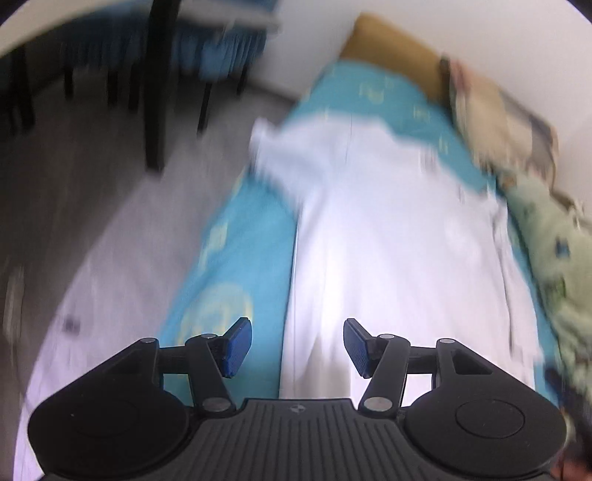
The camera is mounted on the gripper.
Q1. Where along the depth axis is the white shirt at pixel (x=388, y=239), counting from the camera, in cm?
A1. It's about 31.7 cm away.

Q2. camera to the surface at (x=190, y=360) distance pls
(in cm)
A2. That's 8.2 cm.

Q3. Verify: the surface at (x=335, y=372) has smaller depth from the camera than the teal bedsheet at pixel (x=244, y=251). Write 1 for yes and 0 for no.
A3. 1

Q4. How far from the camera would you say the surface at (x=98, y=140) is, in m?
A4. Its depth is about 0.720 m.

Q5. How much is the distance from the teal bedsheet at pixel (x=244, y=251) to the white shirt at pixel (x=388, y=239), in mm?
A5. Just about 168 mm.

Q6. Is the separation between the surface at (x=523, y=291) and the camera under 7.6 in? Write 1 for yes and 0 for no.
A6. 0

